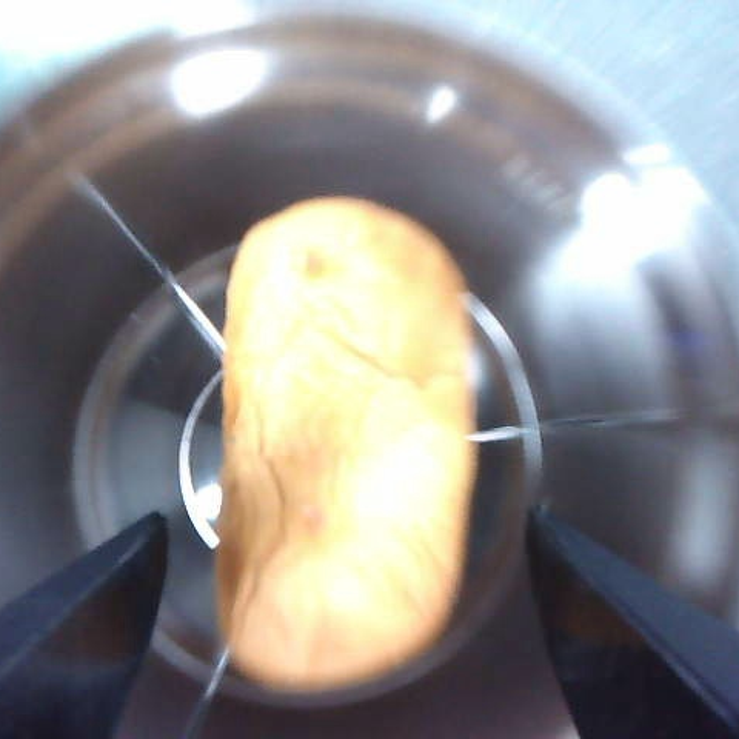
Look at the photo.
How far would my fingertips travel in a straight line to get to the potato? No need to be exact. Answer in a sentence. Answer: That's about 12 millimetres.
